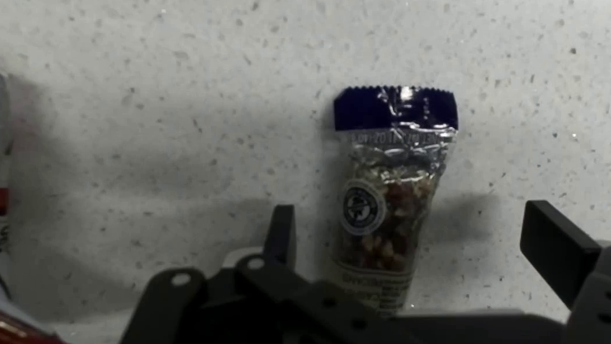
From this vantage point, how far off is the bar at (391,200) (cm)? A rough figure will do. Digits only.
15
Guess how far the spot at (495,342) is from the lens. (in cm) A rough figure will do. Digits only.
8
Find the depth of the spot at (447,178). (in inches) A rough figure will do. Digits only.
7
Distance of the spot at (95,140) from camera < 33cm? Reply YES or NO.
YES
